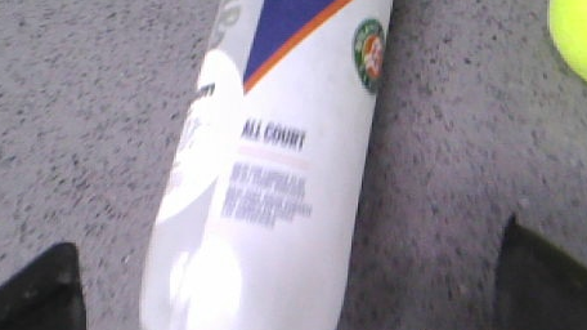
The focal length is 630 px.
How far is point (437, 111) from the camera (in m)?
0.29
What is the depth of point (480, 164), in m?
0.28
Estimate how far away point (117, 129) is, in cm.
31.3
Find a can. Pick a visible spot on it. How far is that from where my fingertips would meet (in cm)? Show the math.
Where the fingertips would meet: pixel (294, 281), depth ≈ 11.7 cm
Can: pixel (246, 276), depth ≈ 20.7 cm
Forward = object depth − fingertip depth = 20.7 − 11.7 = 9.0 cm
Right of the fingertips ≈ -1.3 cm
Down from the fingertips ≈ 2.3 cm
Straight-line distance = √(forward² + right² + down²) = √(9.0² + (-1.3)² + 2.3²) = 9.4 cm
